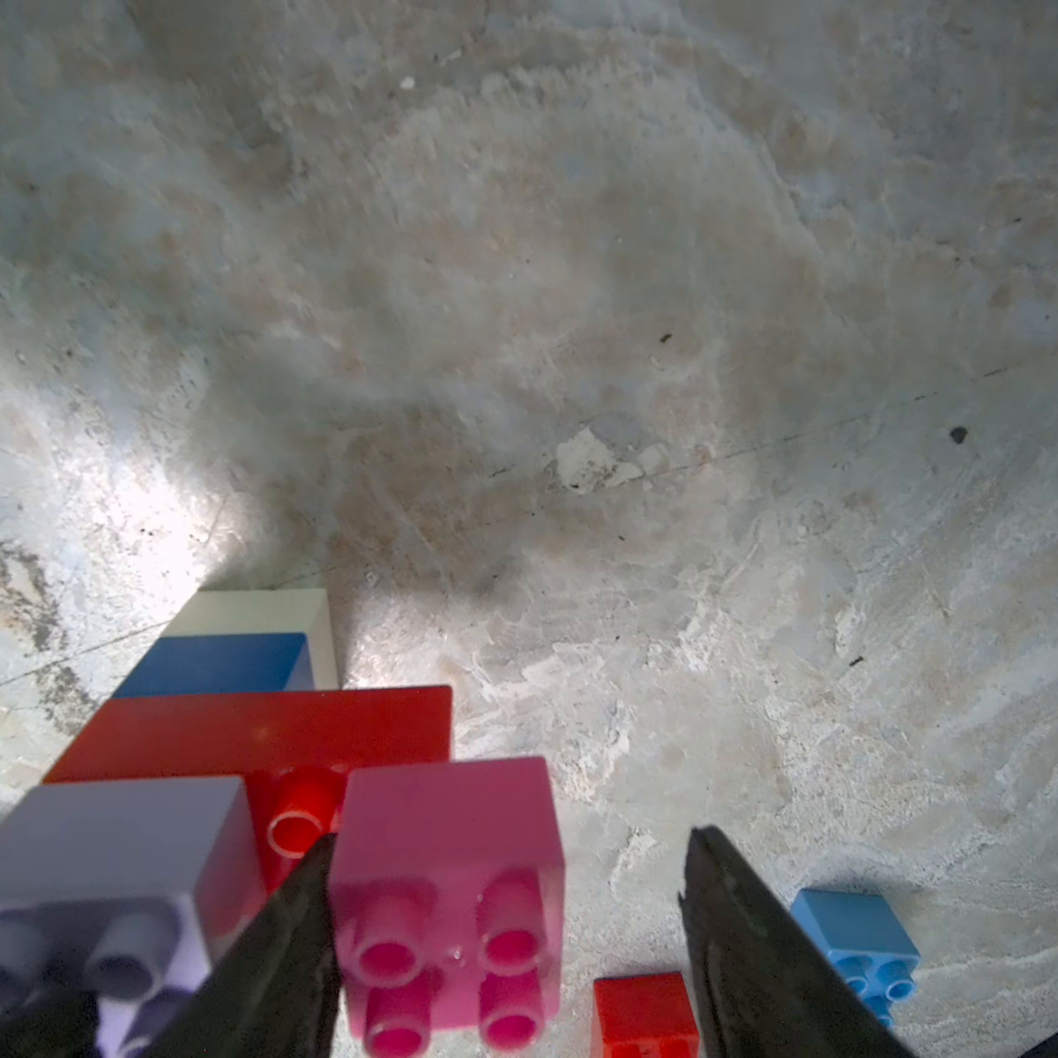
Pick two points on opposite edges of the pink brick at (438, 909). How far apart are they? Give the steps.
True span ≈ 3.1 cm
Opposite edges: (333, 917), (564, 901)
Span in the image = √((564 - 333)² + (917 - 901)²) = 232 px
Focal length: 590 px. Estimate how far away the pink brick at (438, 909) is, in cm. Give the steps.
Depth = focal length · true span / span in the image = 590 · 3.1 / 232 = 7.9 cm
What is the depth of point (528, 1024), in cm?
8.6
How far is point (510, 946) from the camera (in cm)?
8.1
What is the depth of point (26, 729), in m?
0.153
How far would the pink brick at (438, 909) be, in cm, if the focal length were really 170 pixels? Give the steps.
Depth = focal length · true span / span in the image = 170 · 3.1 / 232 = 2.3 cm
